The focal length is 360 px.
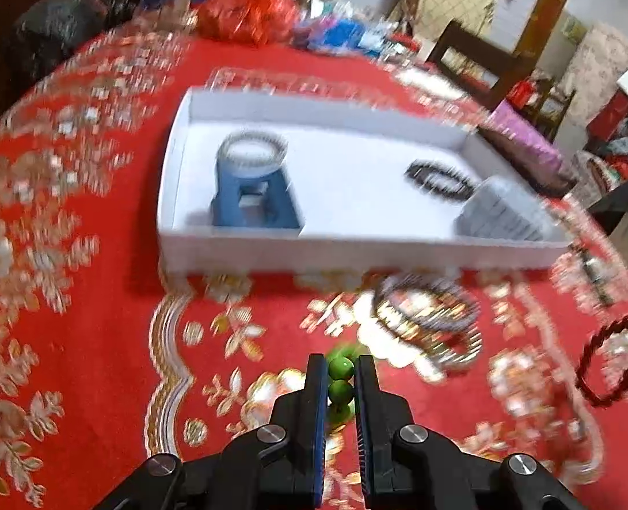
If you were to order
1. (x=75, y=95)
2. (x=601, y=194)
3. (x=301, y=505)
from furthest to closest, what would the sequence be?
(x=601, y=194)
(x=75, y=95)
(x=301, y=505)

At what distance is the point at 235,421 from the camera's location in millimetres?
145

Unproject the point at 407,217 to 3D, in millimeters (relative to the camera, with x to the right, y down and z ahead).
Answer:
(76, -31, 283)

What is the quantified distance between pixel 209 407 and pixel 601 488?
0.831ft

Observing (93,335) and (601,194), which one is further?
(601,194)

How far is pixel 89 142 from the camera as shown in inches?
10.73

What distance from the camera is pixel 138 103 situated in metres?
0.343

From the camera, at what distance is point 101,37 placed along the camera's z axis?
55.3cm

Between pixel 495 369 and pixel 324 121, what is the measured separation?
0.291m

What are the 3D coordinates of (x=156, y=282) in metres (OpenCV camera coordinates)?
(-0.090, 0.014, 0.188)

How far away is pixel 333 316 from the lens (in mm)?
199

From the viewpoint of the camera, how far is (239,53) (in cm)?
54.6

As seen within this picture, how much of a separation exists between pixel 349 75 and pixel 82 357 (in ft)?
1.928

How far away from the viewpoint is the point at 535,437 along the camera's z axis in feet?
0.536

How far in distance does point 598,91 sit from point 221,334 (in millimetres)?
3964

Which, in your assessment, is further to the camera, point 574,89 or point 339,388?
point 574,89

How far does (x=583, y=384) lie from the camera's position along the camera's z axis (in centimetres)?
19.7

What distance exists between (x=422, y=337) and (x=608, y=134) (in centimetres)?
362.4

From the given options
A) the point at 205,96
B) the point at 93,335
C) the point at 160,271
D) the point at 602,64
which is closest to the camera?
the point at 93,335

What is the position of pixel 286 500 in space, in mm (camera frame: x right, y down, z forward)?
(-7, 52, 63)

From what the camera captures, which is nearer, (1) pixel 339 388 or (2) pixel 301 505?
(2) pixel 301 505

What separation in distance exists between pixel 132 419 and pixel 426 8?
10.219 ft

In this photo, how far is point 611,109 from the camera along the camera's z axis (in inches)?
90.30
